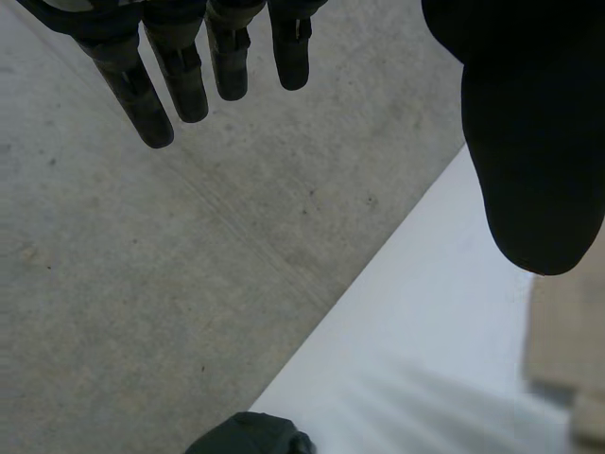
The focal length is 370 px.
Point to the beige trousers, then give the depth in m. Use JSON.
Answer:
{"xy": [567, 351], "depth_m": 0.243}

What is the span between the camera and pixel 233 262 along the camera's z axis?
627 mm

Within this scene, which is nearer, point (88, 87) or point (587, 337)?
point (587, 337)

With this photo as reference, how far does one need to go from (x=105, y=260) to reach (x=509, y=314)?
0.544 meters

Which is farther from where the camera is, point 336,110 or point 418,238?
point 336,110

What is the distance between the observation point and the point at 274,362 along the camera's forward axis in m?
0.626

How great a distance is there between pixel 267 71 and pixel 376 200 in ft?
1.039

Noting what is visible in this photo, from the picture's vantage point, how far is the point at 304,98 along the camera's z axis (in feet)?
2.304

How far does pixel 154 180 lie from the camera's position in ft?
1.982

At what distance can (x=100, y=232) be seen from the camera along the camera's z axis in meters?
0.571

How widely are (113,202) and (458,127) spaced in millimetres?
699

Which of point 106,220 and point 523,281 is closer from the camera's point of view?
point 523,281

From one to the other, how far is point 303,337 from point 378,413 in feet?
1.035

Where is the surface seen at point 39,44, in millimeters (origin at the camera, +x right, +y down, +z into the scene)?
(-414, -291, 577)

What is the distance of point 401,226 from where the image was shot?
2.344 feet

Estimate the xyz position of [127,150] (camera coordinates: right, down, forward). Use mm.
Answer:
(-285, -128, 597)

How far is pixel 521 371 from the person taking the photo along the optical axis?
0.259 metres

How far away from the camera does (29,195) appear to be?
548 millimetres
